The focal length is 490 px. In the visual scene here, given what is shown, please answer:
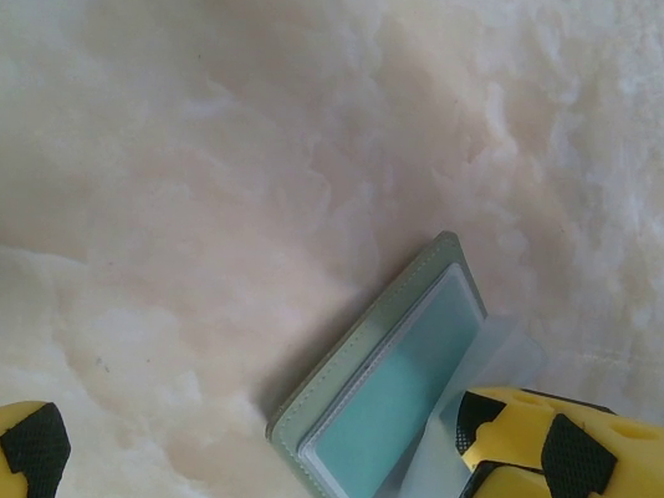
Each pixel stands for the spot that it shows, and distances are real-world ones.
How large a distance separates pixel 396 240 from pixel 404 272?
12 millimetres

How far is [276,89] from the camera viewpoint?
158mm

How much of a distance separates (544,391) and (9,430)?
0.236 metres

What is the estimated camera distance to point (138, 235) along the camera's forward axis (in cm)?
13.3

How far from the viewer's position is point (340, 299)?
0.569 ft

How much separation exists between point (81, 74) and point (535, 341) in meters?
0.219

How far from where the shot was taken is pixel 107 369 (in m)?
0.128

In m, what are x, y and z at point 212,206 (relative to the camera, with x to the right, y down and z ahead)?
(-0.036, -0.013, 0.145)

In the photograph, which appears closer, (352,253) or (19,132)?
(19,132)

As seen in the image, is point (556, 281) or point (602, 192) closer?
point (556, 281)

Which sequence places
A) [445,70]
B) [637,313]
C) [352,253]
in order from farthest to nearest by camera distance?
[637,313]
[445,70]
[352,253]

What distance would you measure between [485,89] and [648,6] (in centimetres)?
16.8

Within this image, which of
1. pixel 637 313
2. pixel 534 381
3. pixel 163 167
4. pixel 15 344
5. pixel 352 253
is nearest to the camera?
pixel 15 344

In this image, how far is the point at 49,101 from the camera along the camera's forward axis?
119 millimetres

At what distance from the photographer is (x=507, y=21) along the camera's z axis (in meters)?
0.227

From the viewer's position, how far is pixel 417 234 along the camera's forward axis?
7.68 inches

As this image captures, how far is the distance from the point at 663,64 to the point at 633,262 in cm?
12.8

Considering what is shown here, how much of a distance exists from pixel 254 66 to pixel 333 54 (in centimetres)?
3.2

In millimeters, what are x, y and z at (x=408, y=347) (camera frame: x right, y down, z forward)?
(27, 35, 176)

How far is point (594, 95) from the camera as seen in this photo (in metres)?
0.272

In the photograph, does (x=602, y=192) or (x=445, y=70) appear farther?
(x=602, y=192)

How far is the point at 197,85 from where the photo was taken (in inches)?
5.60

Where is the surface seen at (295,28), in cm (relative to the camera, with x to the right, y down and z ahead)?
(-1.2, -7.3, 16.2)
